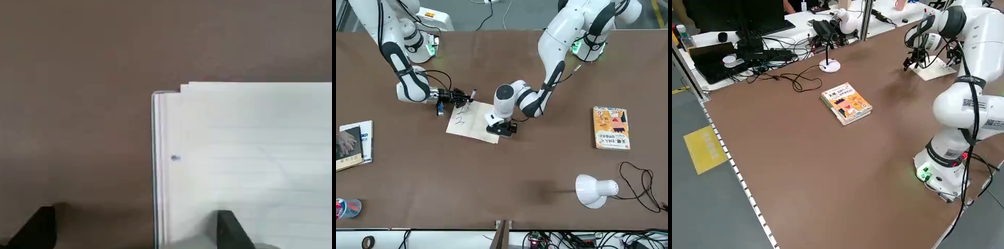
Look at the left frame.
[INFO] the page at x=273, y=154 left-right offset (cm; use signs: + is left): -7
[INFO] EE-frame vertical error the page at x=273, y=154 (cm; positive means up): 4
